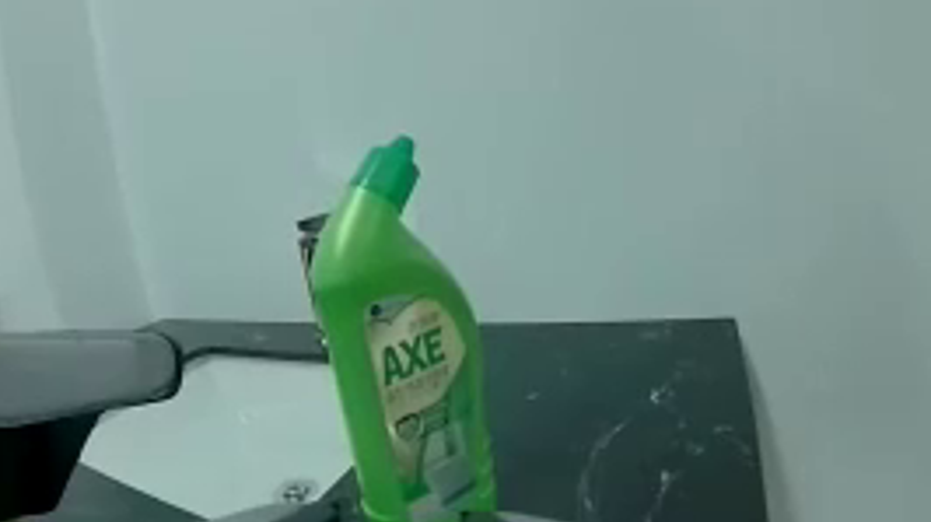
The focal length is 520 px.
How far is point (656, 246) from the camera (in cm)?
55.0
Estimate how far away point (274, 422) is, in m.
0.518
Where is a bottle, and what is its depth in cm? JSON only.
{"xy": [404, 380], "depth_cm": 26.7}
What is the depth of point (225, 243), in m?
0.854
